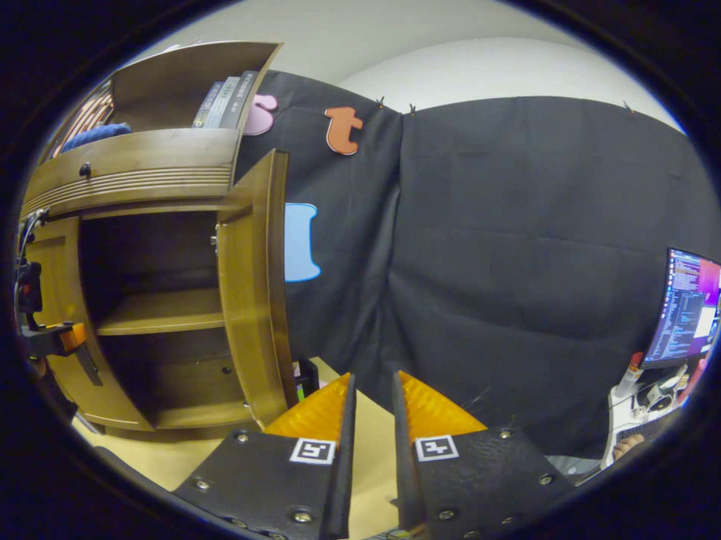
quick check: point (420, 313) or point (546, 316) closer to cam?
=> point (546, 316)
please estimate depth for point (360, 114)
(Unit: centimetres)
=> 88.7
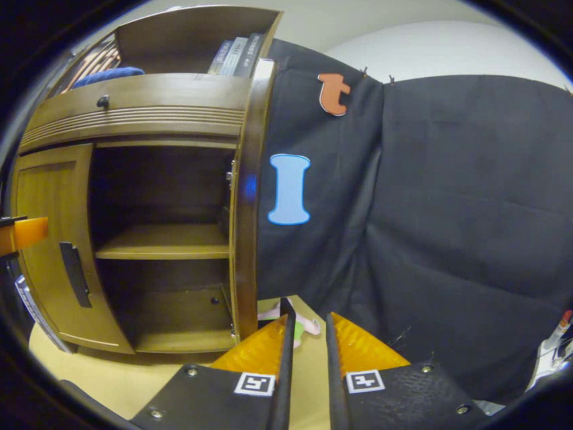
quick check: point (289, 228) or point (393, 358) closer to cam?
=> point (393, 358)
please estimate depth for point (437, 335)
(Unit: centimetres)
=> 57.4
